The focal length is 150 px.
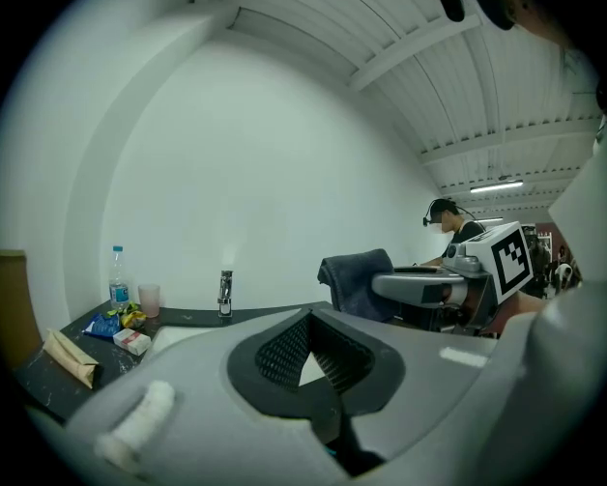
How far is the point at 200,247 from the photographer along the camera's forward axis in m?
0.494

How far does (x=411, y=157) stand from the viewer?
5.276 ft

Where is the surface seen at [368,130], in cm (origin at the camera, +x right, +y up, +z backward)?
(61.0, 105.8, -110.0)

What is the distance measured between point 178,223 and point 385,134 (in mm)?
1961

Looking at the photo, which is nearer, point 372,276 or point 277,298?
point 372,276

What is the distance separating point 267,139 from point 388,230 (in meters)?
1.091

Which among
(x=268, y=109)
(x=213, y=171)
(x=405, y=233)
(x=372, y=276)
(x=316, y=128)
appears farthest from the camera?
(x=405, y=233)

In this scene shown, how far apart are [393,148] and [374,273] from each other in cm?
188.4

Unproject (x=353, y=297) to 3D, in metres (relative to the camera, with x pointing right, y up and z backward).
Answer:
(0.053, -0.059, -0.147)

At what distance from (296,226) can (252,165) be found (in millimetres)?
350

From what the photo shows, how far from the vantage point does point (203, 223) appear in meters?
0.501

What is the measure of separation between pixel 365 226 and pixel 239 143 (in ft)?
2.944

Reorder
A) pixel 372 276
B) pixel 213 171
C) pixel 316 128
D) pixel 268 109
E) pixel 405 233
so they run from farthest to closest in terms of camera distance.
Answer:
pixel 405 233 > pixel 316 128 > pixel 268 109 > pixel 213 171 > pixel 372 276

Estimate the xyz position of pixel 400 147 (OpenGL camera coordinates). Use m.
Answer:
(1.229, 1.219, -1.443)

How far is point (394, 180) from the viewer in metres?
1.245

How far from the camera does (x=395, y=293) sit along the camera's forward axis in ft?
0.430

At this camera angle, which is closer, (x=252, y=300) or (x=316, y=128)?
(x=252, y=300)

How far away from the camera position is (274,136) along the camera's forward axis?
0.654 meters

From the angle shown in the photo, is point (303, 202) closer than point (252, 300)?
No

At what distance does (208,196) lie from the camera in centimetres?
50.9

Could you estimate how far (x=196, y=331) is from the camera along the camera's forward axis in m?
0.359

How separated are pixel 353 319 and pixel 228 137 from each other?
79.2 cm

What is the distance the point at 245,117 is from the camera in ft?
1.874
